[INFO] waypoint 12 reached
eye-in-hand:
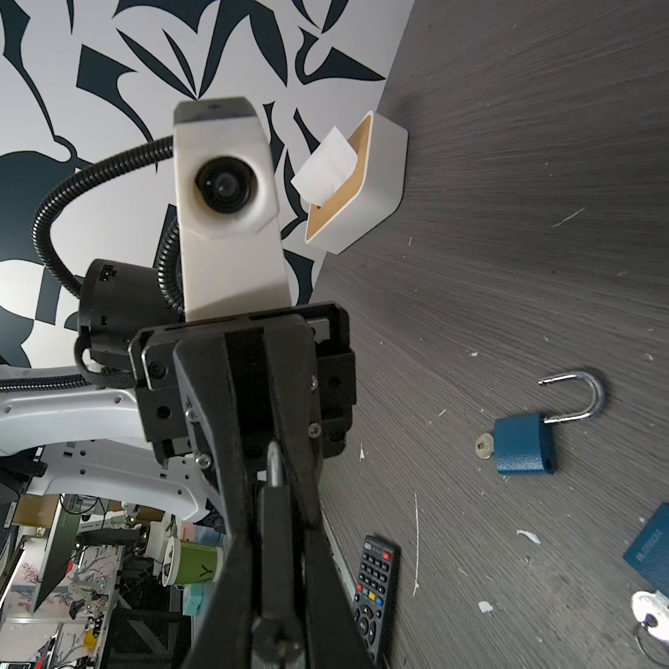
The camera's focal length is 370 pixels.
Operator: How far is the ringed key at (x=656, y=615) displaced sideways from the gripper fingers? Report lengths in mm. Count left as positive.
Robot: -186
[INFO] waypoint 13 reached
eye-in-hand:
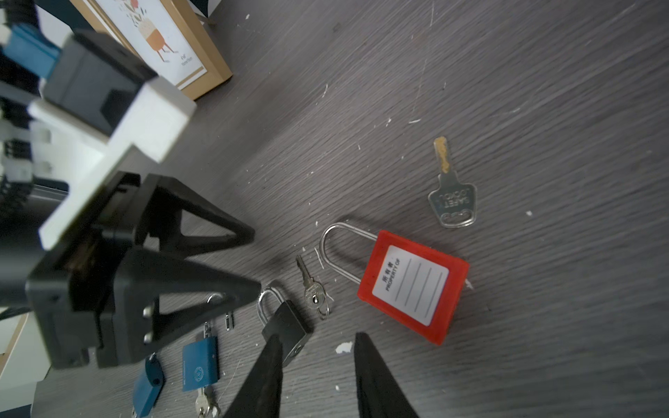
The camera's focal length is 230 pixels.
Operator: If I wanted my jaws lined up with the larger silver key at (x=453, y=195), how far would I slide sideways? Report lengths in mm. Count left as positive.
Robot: -77
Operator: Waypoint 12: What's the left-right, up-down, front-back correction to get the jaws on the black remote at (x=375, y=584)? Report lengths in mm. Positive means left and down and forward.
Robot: -94, +263, +154
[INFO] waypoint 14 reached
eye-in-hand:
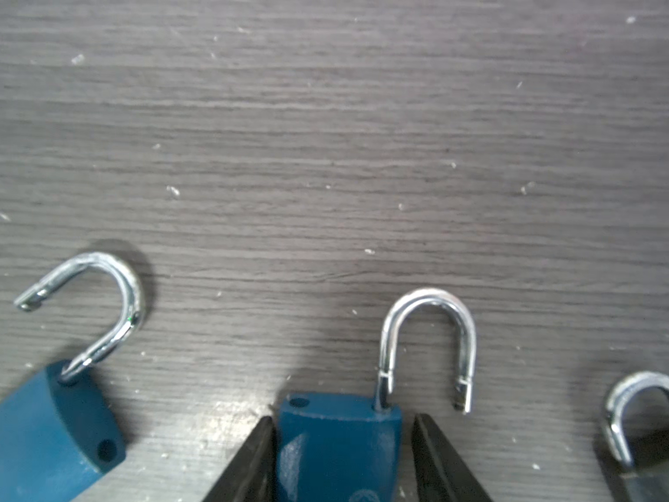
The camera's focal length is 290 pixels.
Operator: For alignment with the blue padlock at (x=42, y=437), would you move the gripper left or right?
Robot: left
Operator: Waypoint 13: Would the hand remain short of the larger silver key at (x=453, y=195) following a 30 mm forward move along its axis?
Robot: yes
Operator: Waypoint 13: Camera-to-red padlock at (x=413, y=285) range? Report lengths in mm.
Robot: 117
